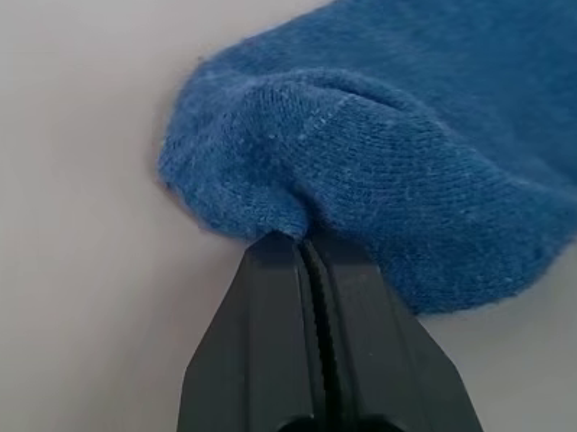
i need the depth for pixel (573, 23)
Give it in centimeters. Estimated at 15.4 centimeters.
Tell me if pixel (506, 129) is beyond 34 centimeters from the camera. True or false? false
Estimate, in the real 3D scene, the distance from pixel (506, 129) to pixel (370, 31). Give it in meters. Straight line: 0.041 meters.
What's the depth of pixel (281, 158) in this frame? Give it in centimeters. Roughly 9.5 centimeters from the viewpoint.
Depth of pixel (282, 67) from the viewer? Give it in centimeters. Pixel (282, 67) sits about 12.5 centimeters away.
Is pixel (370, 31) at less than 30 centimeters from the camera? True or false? true
